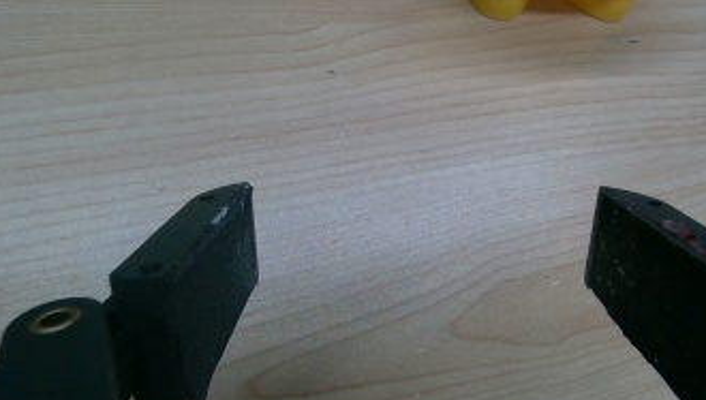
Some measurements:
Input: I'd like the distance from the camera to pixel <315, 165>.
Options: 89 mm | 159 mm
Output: 159 mm
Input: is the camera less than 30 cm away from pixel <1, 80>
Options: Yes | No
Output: Yes
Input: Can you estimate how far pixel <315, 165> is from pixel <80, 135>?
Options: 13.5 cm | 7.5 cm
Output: 7.5 cm
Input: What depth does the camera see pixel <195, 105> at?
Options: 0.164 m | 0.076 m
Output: 0.164 m
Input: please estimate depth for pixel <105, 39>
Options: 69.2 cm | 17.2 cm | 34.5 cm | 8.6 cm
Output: 17.2 cm
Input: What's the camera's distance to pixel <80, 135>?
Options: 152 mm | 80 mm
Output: 152 mm
